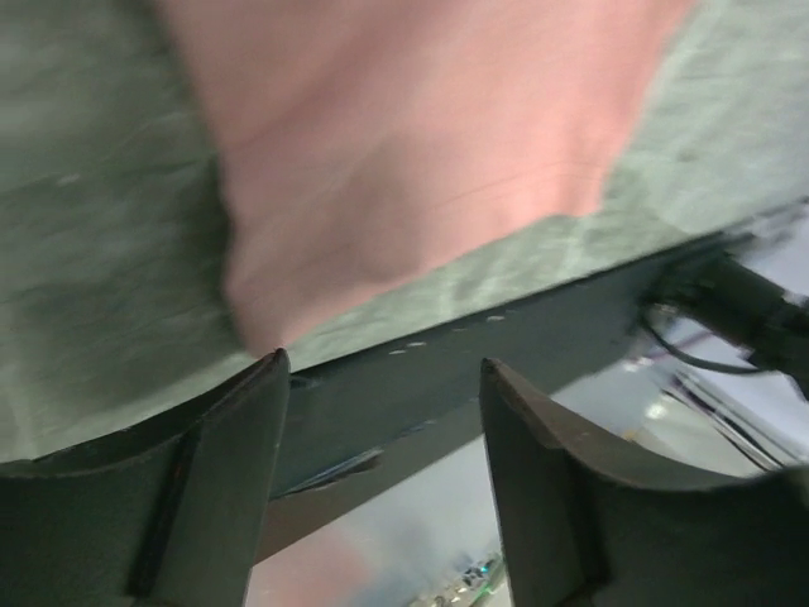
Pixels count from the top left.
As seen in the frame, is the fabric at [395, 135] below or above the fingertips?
above
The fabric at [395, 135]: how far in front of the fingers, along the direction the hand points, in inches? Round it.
2 inches
